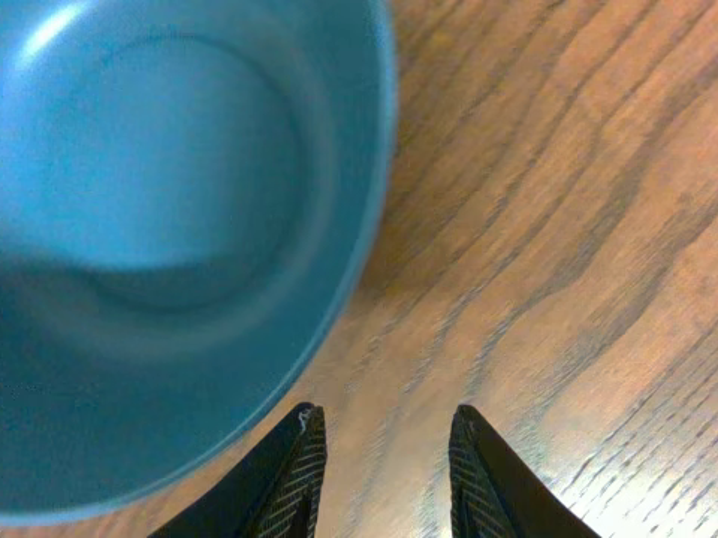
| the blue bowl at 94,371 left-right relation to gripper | Left. |
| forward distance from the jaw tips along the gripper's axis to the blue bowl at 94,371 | 0.047 metres. |
